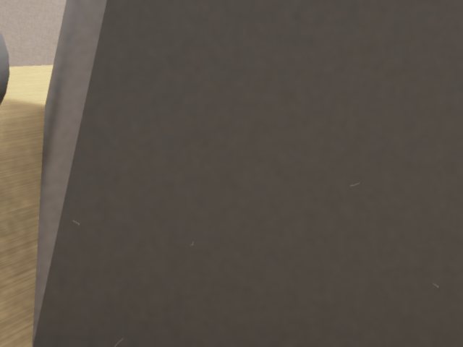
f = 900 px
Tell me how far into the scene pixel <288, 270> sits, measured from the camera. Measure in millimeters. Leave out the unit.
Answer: 226
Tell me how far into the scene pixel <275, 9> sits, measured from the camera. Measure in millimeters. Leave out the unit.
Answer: 207
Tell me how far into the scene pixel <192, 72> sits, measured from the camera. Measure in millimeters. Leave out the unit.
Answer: 208
